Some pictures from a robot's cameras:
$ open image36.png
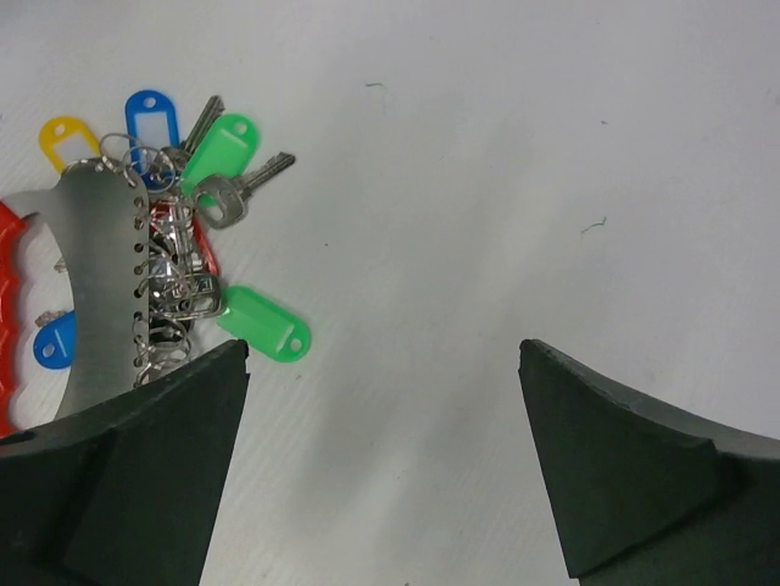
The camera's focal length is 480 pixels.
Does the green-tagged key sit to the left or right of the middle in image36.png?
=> left
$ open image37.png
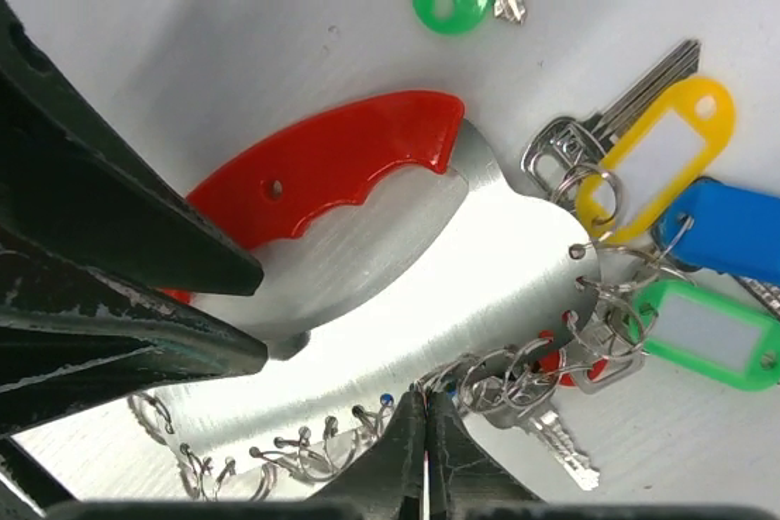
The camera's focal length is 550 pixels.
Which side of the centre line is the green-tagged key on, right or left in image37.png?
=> right
